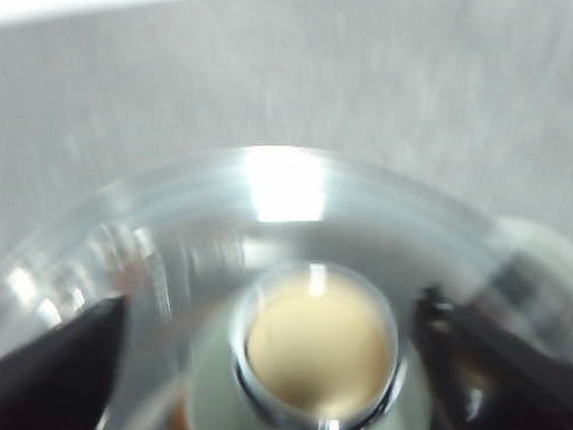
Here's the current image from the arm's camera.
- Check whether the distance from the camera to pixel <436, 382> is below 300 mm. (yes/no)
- Yes.
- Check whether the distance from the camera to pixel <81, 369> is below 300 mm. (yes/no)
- Yes.
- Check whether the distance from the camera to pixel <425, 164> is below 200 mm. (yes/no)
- No.
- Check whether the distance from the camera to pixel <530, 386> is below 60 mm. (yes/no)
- No.
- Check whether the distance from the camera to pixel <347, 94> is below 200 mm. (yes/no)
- No.
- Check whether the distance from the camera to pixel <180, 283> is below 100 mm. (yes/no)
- No.
